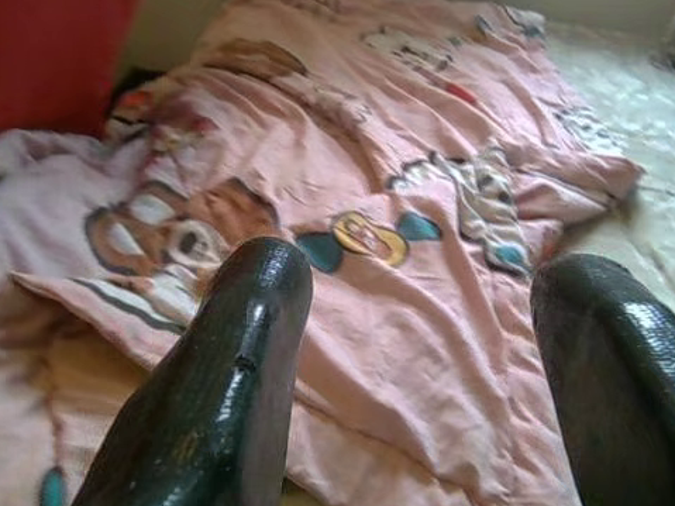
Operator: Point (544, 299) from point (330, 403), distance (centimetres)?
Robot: 33.1 centimetres
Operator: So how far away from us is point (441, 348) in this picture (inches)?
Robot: 18.3 inches
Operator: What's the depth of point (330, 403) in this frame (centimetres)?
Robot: 41.1 centimetres
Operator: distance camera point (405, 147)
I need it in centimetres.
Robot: 76.4 centimetres
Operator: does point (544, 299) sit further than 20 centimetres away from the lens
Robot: no
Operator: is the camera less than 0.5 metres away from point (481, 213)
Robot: no
